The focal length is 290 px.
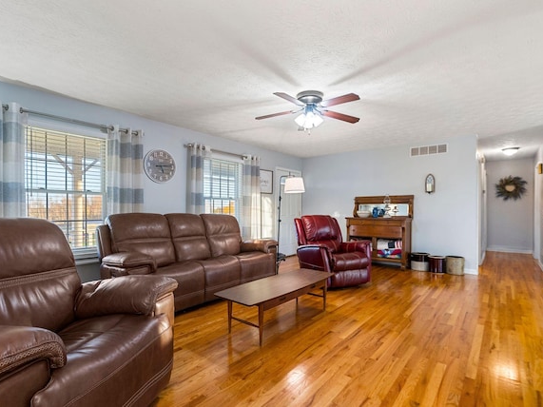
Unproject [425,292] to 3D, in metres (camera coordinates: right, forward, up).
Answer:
(2.04, 3.92, -1.18)

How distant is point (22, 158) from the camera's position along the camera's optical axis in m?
3.00

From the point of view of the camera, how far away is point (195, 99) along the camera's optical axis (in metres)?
3.37

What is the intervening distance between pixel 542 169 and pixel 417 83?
4488mm

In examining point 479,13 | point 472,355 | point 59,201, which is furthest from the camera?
point 59,201

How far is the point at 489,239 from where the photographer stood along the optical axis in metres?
7.78

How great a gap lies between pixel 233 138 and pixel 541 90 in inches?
161

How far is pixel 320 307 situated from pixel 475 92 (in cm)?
283

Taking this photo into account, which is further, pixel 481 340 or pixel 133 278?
pixel 481 340

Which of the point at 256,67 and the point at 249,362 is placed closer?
the point at 249,362

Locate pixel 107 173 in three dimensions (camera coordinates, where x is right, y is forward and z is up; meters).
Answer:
(-2.10, 3.72, 0.38)

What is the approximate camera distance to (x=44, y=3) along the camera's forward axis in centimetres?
177

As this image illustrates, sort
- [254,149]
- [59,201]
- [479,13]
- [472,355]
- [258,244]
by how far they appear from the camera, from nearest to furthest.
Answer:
[479,13]
[472,355]
[59,201]
[258,244]
[254,149]

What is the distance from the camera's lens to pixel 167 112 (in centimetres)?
387

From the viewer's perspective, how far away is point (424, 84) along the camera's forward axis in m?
2.90

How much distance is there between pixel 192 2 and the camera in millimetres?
1771

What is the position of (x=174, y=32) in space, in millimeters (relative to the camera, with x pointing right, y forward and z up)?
(-695, 2081, 1220)

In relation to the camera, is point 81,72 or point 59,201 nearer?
point 81,72

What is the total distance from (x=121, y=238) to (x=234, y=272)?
1362mm

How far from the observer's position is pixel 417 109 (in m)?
3.67

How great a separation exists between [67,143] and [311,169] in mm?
5002

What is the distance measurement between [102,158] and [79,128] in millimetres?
435

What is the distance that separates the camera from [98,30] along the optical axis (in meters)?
2.05
